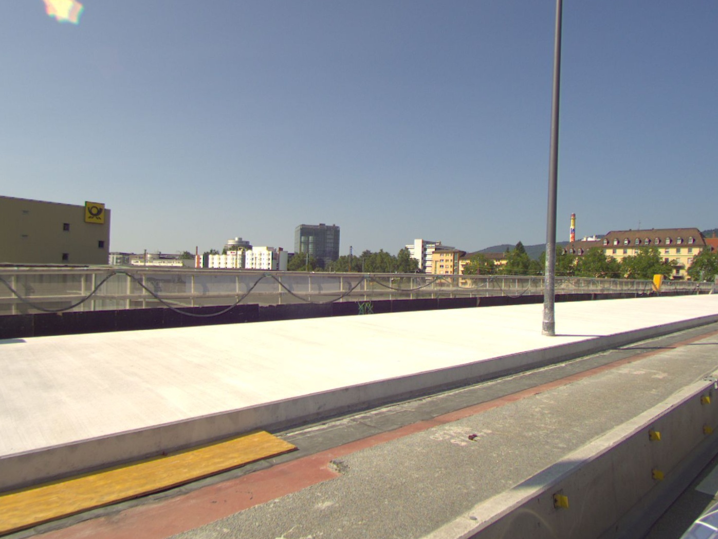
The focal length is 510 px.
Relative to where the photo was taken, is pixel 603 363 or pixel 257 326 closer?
pixel 603 363

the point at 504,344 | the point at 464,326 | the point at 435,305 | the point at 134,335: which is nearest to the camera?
the point at 134,335

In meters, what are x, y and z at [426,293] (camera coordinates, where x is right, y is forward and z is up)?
(2.18, 17.18, -0.78)

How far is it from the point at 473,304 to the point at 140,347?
546 inches

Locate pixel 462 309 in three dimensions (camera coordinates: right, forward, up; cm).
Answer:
(321, 1650, -121)

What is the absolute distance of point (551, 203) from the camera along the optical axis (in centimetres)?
1142

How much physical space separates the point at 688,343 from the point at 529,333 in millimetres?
3739

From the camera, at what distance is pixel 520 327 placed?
12.2 meters

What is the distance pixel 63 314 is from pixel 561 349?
30.4 feet

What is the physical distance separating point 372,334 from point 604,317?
8934 millimetres

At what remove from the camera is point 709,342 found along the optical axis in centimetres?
1221

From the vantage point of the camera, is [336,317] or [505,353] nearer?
[505,353]

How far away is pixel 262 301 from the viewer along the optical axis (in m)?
12.3

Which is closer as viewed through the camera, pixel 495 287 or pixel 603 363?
pixel 603 363

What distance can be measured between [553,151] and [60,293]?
34.0 feet

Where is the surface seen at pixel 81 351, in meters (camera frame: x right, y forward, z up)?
(-4.03, 7.02, -1.15)

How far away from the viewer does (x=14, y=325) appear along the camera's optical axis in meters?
8.31

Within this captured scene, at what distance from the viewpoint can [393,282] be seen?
16.4 metres

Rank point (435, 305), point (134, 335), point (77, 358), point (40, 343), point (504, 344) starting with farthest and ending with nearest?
1. point (435, 305)
2. point (504, 344)
3. point (134, 335)
4. point (40, 343)
5. point (77, 358)

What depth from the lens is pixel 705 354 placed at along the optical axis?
10570 millimetres

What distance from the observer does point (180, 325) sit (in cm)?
1062

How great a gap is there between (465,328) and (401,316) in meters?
2.33

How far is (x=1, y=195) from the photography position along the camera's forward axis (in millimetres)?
73988
